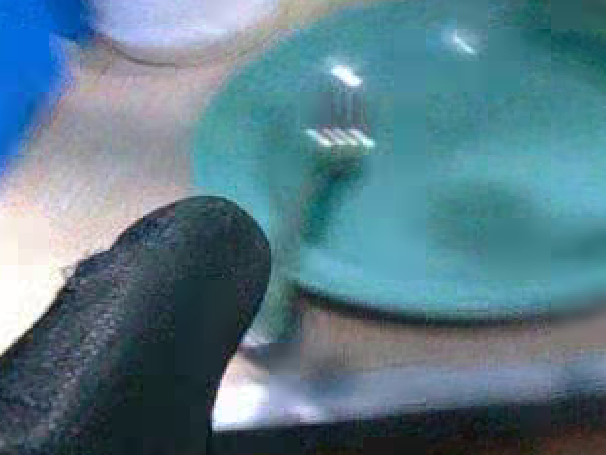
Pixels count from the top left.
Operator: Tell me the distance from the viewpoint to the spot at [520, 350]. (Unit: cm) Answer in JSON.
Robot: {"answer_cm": 25.8}
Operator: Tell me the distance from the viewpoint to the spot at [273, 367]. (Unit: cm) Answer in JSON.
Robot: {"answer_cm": 27.0}
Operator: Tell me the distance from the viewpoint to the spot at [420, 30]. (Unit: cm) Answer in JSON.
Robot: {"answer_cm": 38.9}
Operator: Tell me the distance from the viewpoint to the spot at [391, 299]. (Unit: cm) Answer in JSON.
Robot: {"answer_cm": 26.3}
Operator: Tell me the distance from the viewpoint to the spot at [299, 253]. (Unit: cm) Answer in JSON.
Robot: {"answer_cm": 28.4}
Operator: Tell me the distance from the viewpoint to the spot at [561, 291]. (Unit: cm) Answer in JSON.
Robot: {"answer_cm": 25.1}
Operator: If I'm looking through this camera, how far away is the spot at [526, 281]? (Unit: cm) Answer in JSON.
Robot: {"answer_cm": 26.9}
